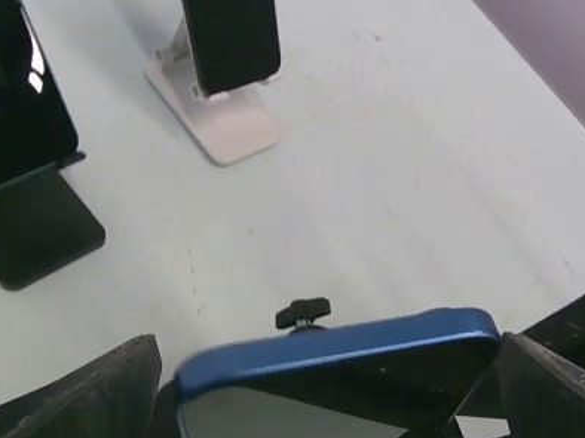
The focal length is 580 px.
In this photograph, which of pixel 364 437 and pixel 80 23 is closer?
pixel 364 437

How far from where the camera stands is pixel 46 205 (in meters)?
0.389

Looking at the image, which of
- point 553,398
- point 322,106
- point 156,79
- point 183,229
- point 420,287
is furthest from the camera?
point 322,106

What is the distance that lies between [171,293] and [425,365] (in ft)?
0.887

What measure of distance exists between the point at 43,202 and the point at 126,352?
0.289m

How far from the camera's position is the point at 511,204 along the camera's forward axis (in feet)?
1.721

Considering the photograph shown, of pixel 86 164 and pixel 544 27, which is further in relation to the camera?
pixel 544 27

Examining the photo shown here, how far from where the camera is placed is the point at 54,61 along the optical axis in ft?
1.523

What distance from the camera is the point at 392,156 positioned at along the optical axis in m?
0.513

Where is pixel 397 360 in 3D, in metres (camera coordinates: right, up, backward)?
(0.025, -0.034, -0.137)

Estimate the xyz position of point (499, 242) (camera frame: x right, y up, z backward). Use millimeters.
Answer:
(181, -21, -495)

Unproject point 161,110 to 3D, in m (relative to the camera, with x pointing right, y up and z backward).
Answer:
(-0.101, 0.083, -0.468)

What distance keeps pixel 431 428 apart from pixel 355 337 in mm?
53

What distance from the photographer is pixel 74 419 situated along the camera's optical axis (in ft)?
0.333

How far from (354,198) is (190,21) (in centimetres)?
18.0

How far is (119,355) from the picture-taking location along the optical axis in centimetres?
12.8

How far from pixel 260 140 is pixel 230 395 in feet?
1.160

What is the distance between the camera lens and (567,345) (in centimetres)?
17.1

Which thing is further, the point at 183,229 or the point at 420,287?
the point at 420,287

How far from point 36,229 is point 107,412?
0.291 m

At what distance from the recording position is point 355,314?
0.416 meters

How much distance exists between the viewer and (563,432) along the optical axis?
0.101 meters

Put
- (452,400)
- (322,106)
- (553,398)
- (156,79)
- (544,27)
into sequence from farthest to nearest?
(544,27) > (322,106) > (156,79) > (452,400) > (553,398)
